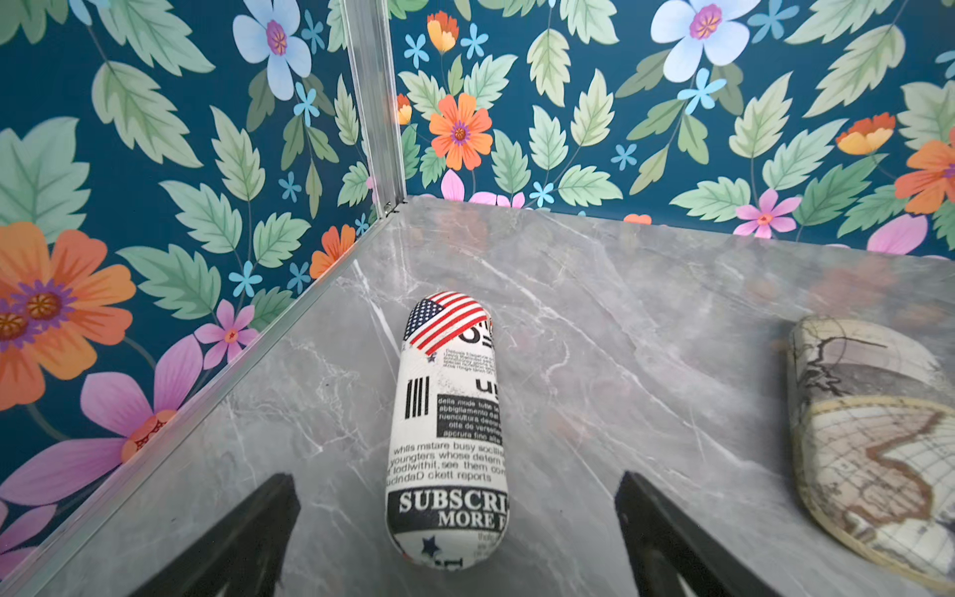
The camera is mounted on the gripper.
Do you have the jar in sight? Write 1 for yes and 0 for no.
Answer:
0
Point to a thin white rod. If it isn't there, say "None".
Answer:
None
